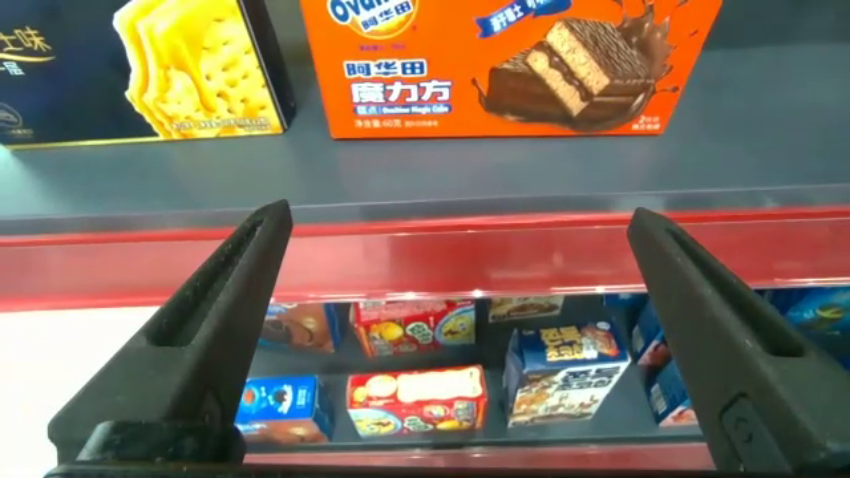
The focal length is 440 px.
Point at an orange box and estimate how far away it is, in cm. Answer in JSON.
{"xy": [438, 68], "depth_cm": 20.4}
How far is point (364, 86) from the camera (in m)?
0.211
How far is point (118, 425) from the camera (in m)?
0.064
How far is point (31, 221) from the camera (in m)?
0.207
